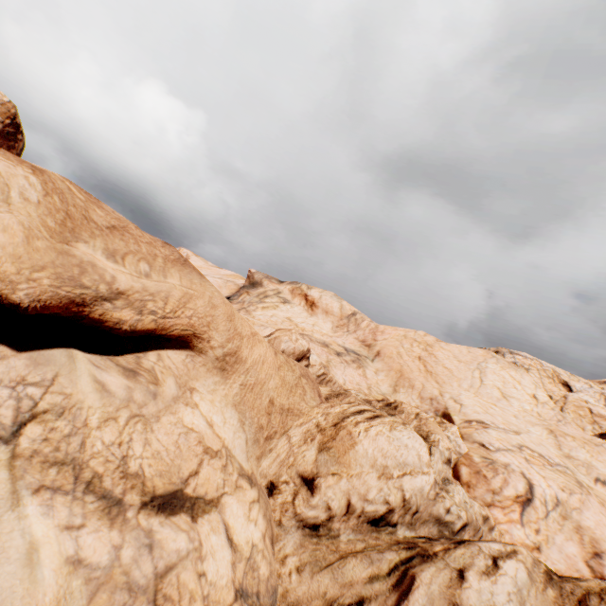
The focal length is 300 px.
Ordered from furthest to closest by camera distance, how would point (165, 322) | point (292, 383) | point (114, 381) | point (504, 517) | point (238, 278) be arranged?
point (238, 278)
point (504, 517)
point (292, 383)
point (165, 322)
point (114, 381)

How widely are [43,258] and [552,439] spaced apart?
23.7m

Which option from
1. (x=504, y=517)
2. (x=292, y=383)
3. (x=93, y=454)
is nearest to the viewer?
(x=93, y=454)

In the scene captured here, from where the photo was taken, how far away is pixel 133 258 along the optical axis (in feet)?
26.7

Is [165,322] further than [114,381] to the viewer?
Yes

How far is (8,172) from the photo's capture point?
21.2 feet

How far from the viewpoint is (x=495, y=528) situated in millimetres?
9914

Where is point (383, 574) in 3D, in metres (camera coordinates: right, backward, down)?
(1.85, -6.93, 6.20)

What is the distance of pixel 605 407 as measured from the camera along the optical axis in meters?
59.1

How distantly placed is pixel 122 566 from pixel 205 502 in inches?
89.3

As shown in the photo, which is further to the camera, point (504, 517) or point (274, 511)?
point (504, 517)

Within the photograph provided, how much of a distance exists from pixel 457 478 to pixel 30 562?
16.2 m

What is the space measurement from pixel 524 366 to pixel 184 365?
8043 centimetres

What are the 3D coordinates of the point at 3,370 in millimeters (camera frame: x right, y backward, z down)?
(-5911, -5977, 1335)

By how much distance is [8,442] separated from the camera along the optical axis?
5.27 metres

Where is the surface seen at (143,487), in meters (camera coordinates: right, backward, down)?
(-3.04, -5.77, 3.51)

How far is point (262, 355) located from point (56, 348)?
5510mm

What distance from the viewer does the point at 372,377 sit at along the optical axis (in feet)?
77.6

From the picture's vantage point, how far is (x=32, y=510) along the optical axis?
4387mm

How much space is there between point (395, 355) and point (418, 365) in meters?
2.03

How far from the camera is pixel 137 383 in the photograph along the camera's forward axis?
7.18 meters

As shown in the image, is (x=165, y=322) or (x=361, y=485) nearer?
(x=165, y=322)

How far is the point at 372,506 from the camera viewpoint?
823 centimetres
